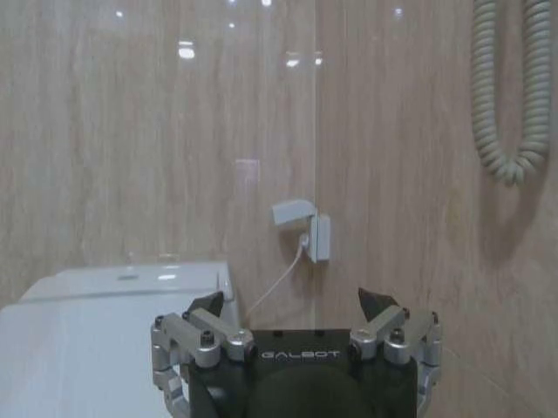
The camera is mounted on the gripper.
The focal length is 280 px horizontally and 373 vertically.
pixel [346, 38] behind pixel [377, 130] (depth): 150 mm
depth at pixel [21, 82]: 756 mm
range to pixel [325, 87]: 813 mm
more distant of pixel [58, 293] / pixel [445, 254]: pixel [58, 293]
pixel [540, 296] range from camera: 232 mm
